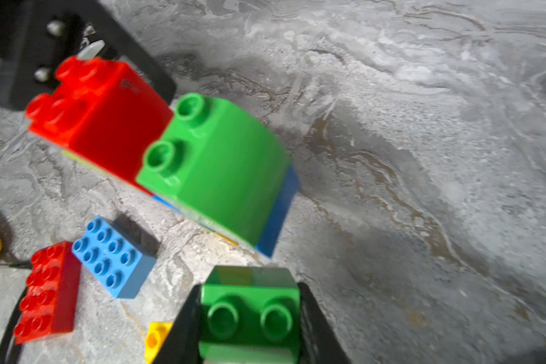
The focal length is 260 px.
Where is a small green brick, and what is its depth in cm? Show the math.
Position in the image: (249, 298)
Opposite edges: (203, 314), (299, 317)
Apparent size = √((299 − 203)² + (317 − 314)²) = 96 px
True size ≈ 3.0 cm
Distance from the camera = focal length × true size / apparent size = 260 × 3.0 / 96 = 8.1 cm
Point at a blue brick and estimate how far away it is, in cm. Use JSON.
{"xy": [115, 257], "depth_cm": 19.2}
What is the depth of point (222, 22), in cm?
31.6
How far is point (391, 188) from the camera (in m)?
0.171
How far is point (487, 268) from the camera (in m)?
0.138
